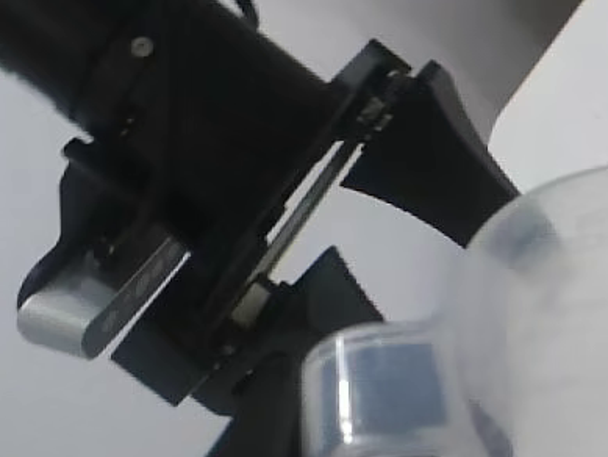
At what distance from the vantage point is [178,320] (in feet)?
0.667

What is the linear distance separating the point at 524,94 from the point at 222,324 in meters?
0.512

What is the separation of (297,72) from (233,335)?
7.1 centimetres

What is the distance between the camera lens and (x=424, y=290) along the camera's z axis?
2.280 feet

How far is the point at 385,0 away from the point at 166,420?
1.432 feet

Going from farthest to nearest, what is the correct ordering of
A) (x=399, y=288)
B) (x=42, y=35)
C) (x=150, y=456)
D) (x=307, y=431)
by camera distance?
(x=399, y=288), (x=150, y=456), (x=42, y=35), (x=307, y=431)

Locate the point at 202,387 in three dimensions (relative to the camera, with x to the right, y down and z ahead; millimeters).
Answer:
(-26, 40, 205)

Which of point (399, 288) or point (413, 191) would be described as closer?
point (413, 191)

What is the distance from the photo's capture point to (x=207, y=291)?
203 mm

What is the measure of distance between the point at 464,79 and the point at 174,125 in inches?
24.45

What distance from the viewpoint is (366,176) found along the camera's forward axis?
11.07 inches

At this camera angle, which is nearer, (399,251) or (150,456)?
(150,456)

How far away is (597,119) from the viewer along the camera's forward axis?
0.523m

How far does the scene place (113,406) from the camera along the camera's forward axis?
557 mm

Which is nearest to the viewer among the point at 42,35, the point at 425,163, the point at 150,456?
the point at 42,35

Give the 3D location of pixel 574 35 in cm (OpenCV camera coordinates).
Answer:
(19.8, -14.1, 58.9)

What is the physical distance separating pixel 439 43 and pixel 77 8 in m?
0.618

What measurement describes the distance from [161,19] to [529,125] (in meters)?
0.477

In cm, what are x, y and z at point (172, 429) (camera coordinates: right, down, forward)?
(-9.0, 13.9, 56.0)

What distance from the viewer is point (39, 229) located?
1.967 feet

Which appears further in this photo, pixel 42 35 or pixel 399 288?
pixel 399 288

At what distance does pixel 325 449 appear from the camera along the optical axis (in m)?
0.092

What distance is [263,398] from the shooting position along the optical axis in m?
0.104
